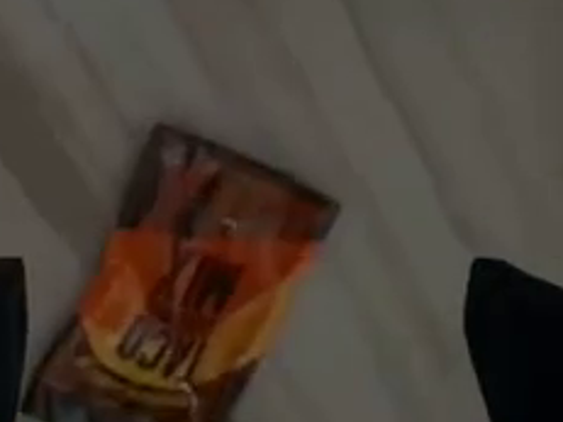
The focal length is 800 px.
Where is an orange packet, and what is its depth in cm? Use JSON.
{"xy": [184, 303], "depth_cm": 29.6}
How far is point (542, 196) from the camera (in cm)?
31.0
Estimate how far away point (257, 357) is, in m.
0.31
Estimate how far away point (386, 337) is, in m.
0.32
